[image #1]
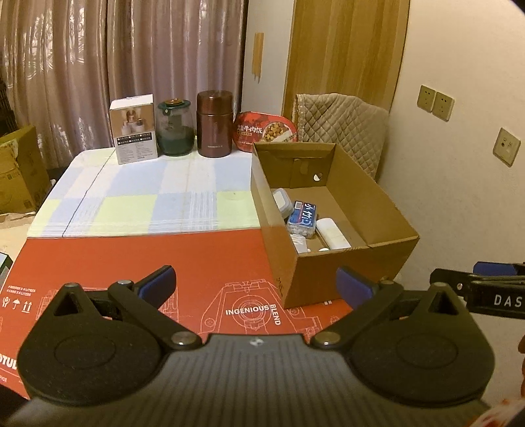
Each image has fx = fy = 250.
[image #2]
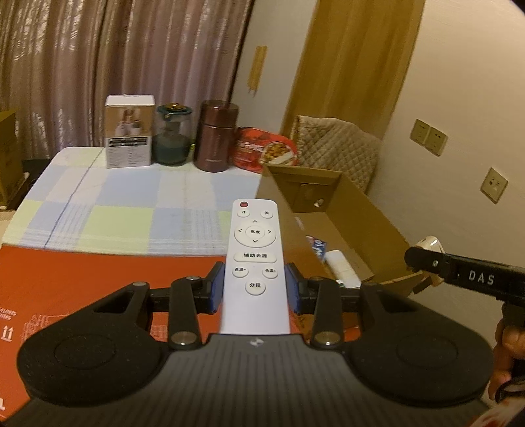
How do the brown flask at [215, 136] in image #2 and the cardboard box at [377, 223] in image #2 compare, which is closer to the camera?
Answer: The cardboard box.
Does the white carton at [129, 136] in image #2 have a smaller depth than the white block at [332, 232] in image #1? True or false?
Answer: False.
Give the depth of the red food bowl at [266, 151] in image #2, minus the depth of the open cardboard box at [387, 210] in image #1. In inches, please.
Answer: 12.8 inches.
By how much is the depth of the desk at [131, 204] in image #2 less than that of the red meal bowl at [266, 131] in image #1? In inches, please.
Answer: 9.0 inches.
